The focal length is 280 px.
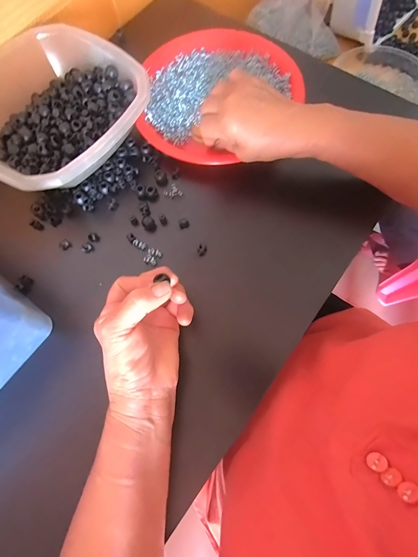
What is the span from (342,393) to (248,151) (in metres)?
0.262

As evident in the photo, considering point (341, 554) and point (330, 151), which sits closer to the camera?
point (341, 554)

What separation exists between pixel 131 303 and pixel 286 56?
0.408 m

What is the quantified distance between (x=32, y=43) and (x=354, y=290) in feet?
3.634

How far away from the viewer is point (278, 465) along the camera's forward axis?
9.06 inches

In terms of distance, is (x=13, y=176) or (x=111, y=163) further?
(x=111, y=163)

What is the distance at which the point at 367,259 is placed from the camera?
3.588ft

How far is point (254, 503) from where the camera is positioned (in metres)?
0.227

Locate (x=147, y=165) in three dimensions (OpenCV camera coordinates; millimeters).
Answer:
(-82, -151, 377)

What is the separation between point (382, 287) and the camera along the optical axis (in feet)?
3.478

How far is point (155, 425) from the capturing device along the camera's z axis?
238 millimetres

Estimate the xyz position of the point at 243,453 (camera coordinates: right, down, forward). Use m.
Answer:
(0.033, 0.168, 0.271)

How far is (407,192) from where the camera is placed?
1.019 feet

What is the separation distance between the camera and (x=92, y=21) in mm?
445

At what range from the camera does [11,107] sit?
37.6cm

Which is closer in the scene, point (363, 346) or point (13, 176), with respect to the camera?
point (363, 346)

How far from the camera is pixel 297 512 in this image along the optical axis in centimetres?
19.5

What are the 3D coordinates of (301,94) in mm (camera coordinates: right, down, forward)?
(126, -251, 384)

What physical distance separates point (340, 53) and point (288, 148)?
23.53 inches

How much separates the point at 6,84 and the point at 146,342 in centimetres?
39.0

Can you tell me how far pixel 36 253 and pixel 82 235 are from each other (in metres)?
0.059

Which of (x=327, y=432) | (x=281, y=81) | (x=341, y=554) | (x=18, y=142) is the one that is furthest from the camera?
(x=281, y=81)

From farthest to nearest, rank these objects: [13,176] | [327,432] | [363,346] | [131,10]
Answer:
1. [131,10]
2. [13,176]
3. [363,346]
4. [327,432]
